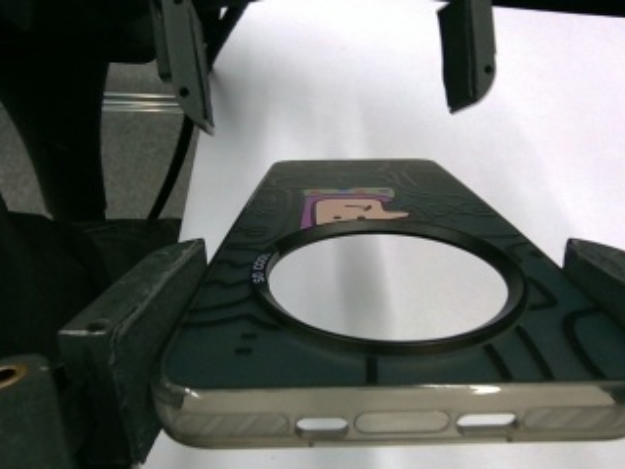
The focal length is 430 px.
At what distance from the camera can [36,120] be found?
0.402 metres

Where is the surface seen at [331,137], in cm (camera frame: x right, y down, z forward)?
(1.4, -7.1, 31.3)

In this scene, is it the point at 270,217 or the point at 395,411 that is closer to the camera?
the point at 395,411

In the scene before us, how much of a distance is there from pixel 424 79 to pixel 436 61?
1.55 inches

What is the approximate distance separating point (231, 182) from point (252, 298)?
0.659ft

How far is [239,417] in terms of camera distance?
0.064 meters

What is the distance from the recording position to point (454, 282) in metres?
0.239

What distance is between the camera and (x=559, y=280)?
8.8 centimetres

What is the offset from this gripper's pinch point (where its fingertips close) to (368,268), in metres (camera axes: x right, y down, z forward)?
(0.014, 0.013, 0.131)

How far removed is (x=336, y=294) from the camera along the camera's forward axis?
0.230 m

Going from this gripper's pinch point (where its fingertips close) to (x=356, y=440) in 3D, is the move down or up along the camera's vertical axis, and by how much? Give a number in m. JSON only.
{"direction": "down", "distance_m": 0.024}

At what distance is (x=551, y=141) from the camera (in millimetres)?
333

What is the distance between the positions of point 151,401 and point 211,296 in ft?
0.073

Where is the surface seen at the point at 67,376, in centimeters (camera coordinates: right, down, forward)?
(-3.5, 2.0, 6.3)

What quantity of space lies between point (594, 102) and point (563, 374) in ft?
1.369

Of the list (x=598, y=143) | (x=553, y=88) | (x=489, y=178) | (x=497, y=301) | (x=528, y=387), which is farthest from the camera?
(x=553, y=88)

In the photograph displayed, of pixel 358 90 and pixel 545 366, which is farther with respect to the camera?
pixel 358 90

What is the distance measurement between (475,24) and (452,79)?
21mm

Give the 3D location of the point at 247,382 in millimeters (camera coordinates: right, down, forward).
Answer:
(-10, 22, 64)

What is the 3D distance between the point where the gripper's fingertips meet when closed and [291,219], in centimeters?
3.2

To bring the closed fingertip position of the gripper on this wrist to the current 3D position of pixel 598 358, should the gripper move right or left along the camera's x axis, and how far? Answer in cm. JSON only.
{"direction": "right", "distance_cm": 2.9}

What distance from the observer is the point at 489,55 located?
144 millimetres

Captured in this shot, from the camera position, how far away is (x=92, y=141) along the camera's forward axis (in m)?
0.440

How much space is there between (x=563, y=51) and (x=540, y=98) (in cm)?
12.0

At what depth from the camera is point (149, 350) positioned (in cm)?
7.0

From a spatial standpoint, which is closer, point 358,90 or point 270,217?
point 270,217

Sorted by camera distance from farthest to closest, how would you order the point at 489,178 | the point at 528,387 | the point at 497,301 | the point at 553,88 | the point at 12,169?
the point at 12,169, the point at 553,88, the point at 489,178, the point at 497,301, the point at 528,387
